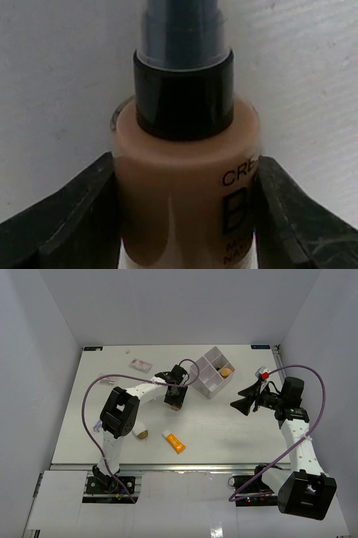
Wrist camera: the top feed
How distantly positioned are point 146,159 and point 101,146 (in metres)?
0.041

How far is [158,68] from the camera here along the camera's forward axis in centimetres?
10.7

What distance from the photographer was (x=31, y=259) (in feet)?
0.245

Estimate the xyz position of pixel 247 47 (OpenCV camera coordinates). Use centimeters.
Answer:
(1.9, -2.3, 13.4)

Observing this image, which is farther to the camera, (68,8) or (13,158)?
(13,158)

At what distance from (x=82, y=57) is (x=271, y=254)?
0.071 m

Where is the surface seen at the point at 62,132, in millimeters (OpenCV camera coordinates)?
(-33, -1, 145)

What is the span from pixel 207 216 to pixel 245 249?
0.068ft

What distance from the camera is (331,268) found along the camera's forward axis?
0.067 m

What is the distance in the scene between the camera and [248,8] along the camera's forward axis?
0.418ft

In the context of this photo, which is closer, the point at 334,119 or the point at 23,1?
the point at 23,1

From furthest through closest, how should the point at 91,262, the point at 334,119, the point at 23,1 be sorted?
1. the point at 334,119
2. the point at 23,1
3. the point at 91,262

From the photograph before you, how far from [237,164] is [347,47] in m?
0.050

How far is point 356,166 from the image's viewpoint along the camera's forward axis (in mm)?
156

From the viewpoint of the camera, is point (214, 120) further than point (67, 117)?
No

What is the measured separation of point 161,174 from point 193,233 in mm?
18

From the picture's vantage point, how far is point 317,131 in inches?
5.83

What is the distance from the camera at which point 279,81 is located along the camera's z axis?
139 millimetres

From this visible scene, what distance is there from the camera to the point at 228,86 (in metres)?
0.112

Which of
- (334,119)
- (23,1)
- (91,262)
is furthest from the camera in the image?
(334,119)

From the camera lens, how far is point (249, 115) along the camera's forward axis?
0.395 ft

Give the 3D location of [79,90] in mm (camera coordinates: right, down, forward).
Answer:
(-27, -12, 139)

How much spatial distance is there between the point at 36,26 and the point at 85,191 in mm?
46
